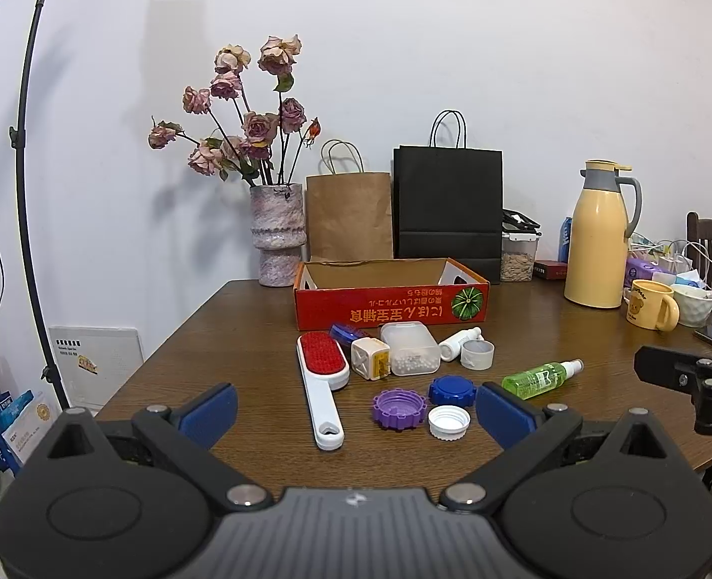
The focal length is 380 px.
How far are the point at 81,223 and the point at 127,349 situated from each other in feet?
1.433

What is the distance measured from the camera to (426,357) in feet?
1.526

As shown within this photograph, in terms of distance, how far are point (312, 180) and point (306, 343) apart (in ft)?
1.789

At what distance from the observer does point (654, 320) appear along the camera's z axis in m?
0.552

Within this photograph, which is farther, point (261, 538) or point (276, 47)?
point (276, 47)

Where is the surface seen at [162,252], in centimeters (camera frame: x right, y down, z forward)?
(-56.0, -10.9, 98.0)

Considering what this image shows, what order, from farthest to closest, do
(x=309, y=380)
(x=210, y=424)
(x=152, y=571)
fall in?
(x=309, y=380) > (x=210, y=424) > (x=152, y=571)

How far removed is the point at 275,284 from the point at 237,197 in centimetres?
27.0

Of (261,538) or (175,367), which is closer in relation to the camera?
(261,538)

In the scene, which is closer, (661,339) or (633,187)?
(661,339)

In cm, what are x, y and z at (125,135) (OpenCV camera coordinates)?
(-67.9, -45.3, 88.0)

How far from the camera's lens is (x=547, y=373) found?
395 mm

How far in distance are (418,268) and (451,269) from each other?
0.077m

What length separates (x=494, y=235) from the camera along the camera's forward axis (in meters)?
0.866

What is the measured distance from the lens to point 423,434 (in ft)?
1.148

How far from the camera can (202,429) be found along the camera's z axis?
0.110 metres

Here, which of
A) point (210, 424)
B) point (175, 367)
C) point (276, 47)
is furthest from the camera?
point (276, 47)

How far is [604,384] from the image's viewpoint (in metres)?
0.408

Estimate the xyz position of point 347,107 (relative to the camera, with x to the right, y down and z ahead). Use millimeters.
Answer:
(-22, -472, 892)

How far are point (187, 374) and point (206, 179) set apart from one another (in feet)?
2.121

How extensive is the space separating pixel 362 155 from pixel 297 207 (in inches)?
9.05

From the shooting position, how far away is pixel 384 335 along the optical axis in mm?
507

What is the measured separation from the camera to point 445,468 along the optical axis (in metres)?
0.300
